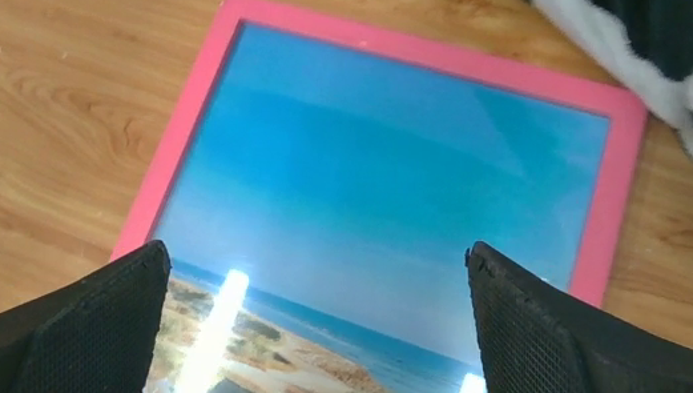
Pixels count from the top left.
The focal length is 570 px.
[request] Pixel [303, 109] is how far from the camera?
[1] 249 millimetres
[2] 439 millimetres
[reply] 2
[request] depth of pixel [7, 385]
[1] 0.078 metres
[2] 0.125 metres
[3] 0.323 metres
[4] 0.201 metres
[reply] 1
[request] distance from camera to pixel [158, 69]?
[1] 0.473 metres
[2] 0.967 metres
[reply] 1
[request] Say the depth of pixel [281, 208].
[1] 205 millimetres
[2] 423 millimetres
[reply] 2
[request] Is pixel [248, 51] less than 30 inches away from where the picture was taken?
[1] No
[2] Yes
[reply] 2
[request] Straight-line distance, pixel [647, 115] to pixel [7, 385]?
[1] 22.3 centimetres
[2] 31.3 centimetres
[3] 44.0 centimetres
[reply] 3
